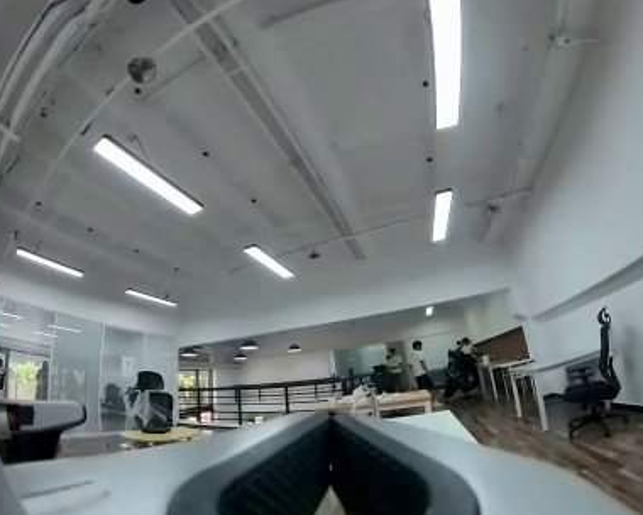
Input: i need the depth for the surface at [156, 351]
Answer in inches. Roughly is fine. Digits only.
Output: 207
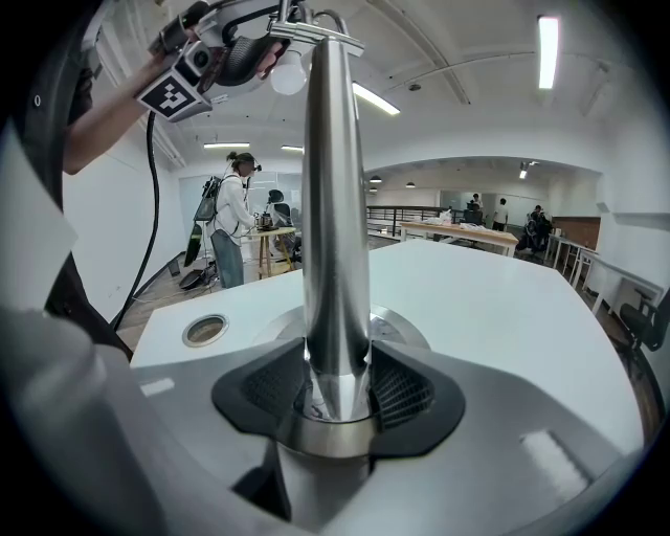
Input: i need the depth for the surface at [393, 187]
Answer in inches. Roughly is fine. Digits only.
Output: 218
